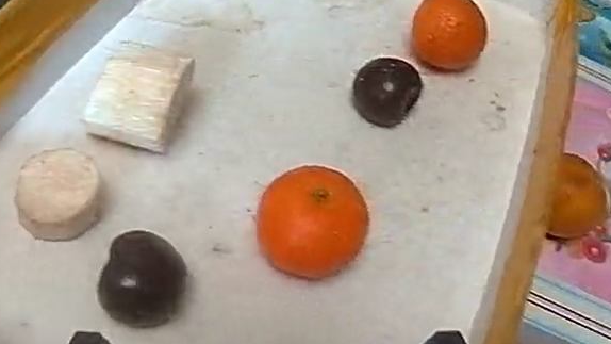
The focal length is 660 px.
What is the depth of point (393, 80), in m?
0.248
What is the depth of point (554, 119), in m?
0.227
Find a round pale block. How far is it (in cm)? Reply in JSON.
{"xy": [58, 194], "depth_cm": 20.1}
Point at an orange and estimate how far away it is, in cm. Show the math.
Pixel: (312, 217)
Edges: (298, 275), (325, 167)
Apparent span = sqrt((325 - 298)^2 + (275 - 167)^2) = 111 px
Real span ≈ 3.4 cm
Distance = focal length * real span / apparent span = 660 * 3.4 / 111 = 20.2 cm
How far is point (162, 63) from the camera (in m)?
0.220
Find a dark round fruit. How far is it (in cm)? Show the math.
Pixel: (389, 88)
Edges: (369, 122), (401, 59)
Apparent span = sqrt((401 - 369)^2 + (122 - 59)^2) = 71 px
Real span ≈ 2.8 cm
Distance = focal length * real span / apparent span = 660 * 2.8 / 71 = 26.0 cm
